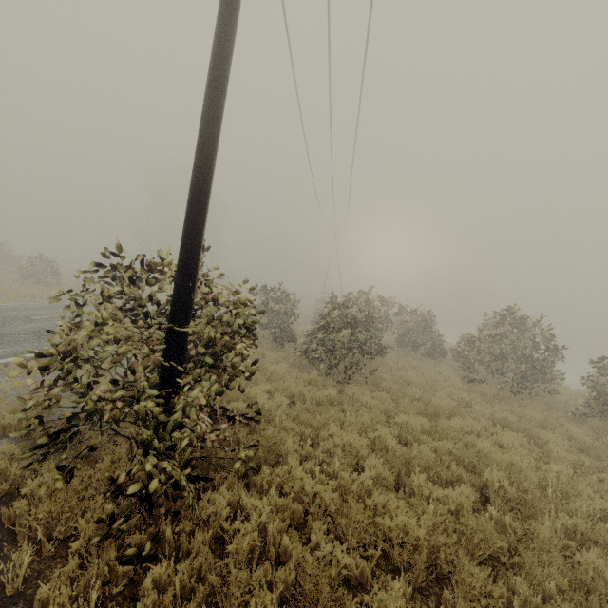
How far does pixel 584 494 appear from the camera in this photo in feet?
18.3

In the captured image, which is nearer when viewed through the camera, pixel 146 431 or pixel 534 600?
pixel 146 431

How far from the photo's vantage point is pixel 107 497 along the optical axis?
356 cm

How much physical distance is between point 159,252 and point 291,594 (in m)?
4.31

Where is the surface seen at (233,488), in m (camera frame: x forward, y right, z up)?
(4.80, -1.12, -2.92)

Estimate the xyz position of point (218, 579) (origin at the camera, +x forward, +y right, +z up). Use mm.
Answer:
(3318, -938, -3002)

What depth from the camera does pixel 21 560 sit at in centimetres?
335

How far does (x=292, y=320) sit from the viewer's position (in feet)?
47.5

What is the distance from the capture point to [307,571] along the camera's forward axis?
3.48 metres

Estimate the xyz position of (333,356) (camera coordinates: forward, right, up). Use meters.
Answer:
(11.44, 1.13, -1.98)

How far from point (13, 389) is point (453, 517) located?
9173 millimetres

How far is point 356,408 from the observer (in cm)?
873

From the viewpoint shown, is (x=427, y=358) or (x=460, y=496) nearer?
(x=460, y=496)

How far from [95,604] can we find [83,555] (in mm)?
678

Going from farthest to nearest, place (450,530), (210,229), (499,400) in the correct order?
(210,229)
(499,400)
(450,530)

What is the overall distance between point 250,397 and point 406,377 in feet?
21.9

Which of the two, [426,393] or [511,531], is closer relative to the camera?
[511,531]

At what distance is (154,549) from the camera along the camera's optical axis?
3.54 meters

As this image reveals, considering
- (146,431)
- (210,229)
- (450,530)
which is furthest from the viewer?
(210,229)

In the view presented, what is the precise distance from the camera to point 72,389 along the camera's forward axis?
4.08 meters
